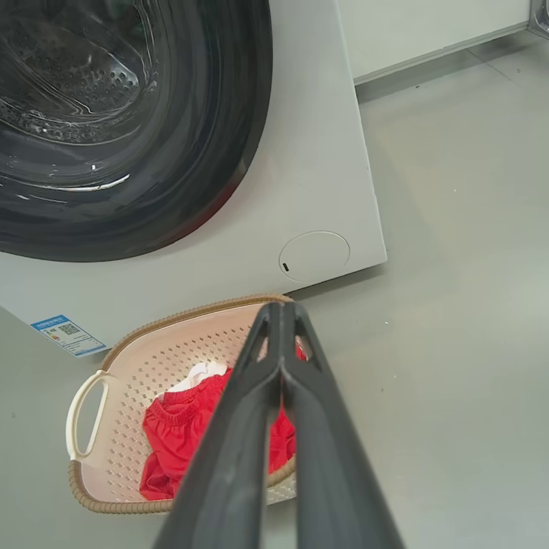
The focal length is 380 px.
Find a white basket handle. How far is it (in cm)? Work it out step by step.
Pixel: (101, 376)
Edge pixels: (71, 459), (98, 370)
Apparent span = √((98 - 71)² + (459 - 370)²) = 93 px
Actual span ≈ 11.0 cm
Depth = focal length · actual span / apparent span = 380 · 11.0 / 93 = 44.9 cm
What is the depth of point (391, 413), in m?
0.493
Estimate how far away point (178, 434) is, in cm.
49.7
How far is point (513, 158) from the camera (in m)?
0.738
